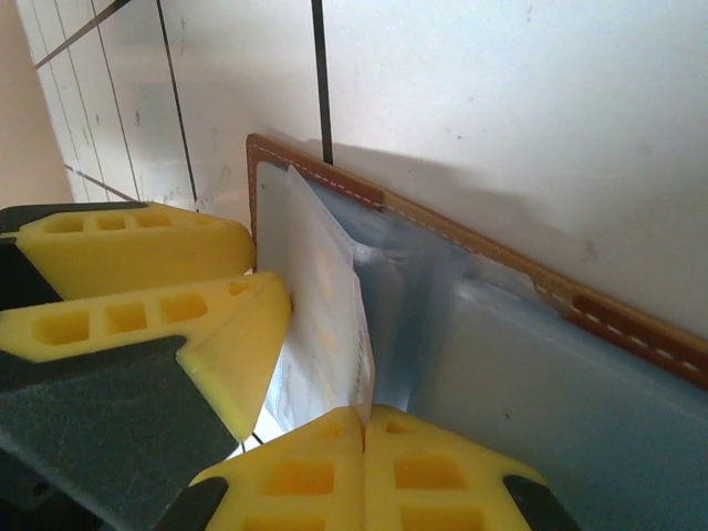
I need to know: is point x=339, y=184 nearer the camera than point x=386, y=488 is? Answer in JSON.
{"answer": false}

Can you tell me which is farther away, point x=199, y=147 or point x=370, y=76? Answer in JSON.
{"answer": "point x=199, y=147"}

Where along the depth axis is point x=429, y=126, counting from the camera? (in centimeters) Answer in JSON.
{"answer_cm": 8.1}

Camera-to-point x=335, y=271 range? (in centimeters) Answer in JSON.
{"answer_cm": 9.6}

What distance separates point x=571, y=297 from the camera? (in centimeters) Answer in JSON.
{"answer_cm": 6.6}

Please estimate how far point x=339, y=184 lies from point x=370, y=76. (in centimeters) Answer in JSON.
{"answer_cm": 2.5}

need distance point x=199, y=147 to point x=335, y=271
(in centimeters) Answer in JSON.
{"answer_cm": 10.3}

